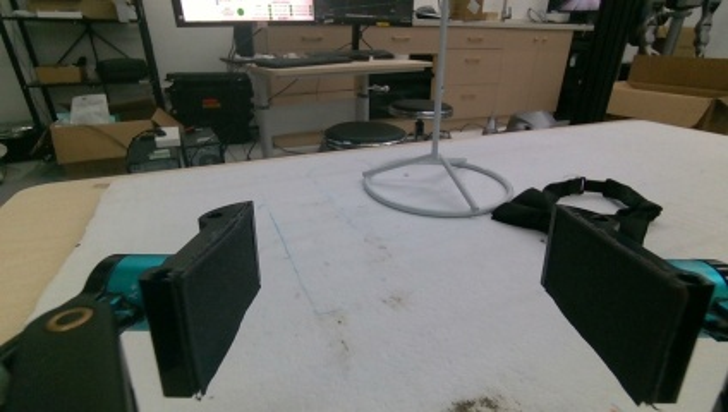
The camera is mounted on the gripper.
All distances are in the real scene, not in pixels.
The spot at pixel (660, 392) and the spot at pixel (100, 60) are 320 cm apart.
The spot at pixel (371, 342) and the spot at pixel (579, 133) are 52 cm apart.
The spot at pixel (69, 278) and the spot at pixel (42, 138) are 251 cm apart.
